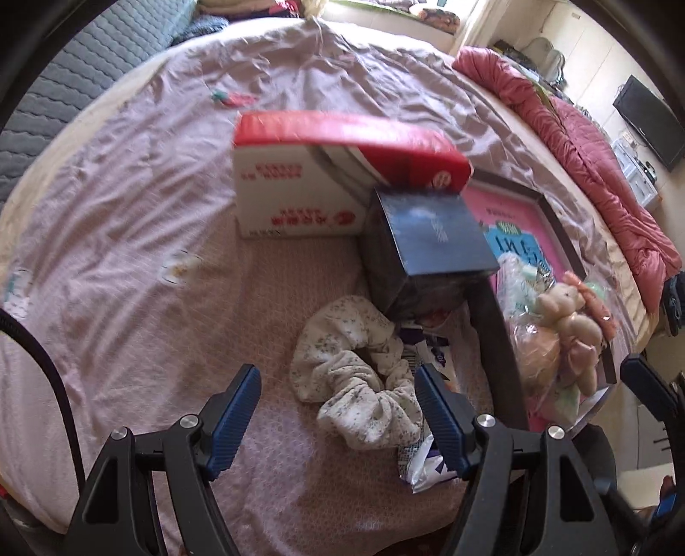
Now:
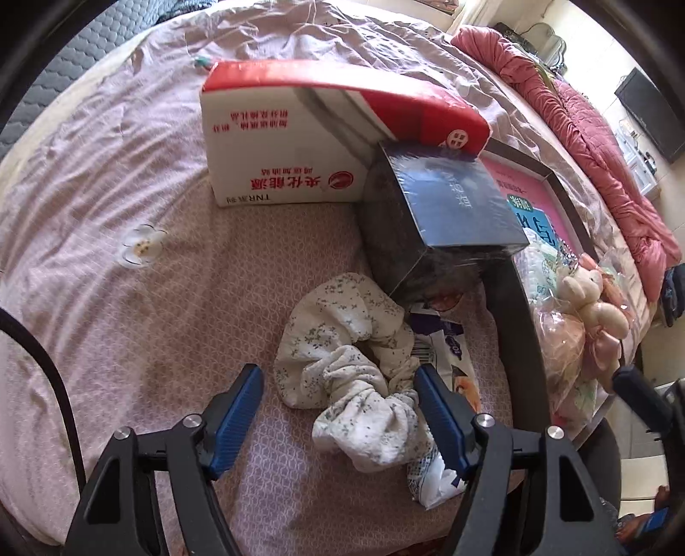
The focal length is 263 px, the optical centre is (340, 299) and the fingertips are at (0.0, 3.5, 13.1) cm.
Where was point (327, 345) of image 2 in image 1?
[332, 350]
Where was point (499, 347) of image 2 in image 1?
[481, 356]
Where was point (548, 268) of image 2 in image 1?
[528, 287]
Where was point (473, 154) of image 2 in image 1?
[456, 191]
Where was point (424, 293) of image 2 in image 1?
[414, 311]
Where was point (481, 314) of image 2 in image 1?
[465, 329]
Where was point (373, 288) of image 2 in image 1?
[369, 307]
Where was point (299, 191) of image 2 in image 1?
[310, 228]
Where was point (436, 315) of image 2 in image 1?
[419, 329]
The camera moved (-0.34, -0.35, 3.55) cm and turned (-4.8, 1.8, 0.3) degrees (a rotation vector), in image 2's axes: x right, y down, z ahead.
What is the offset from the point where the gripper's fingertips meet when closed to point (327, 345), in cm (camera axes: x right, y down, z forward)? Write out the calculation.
In image 1: (332, 350)
Lens distortion: small
Without the rotation = (332, 350) rotated by (4.8, -1.8, -0.3) degrees = (324, 328)
Parallax in y = 328 - 345 = -17 px
Pixels from centre = 328 - 299 = 29 px
Depth = (focal length × move down - pixels from centre × move ahead) / parallax = (263 × (-0.35) - 29 × 3.55) / (-17) = (-92.05 - 102.95) / (-17) = -195 / (-17) = 11.5 cm
Right of the camera = (x - centre x) × depth / focal length = (327 - 340) × 11.5 / 263 = -0.6 cm
Down from the camera = (y - centre y) × depth / focal length = (345 - 299) × 11.5 / 263 = 2.0 cm
From the fingertips = (right, down, depth) - fingertips = (-0.6, 2.0, 11.5) - (0.0, 3.5, 13.1) = (-0.6, -1.5, -1.6) cm
Between the fingers? maybe
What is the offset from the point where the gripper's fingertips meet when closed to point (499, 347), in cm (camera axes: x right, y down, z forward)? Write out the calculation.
In image 1: (481, 356)
Lens distortion: too large to triangulate
Estimated depth ≈ 16.0 cm
Right of the camera ≈ 11.3 cm
Down from the camera ≈ 3.4 cm
From the fingertips = (right, down, depth) - fingertips = (11.3, 3.4, 16.0) - (0.0, 3.5, 13.1) = (11.3, -0.1, 2.9) cm
Between the fingers? no
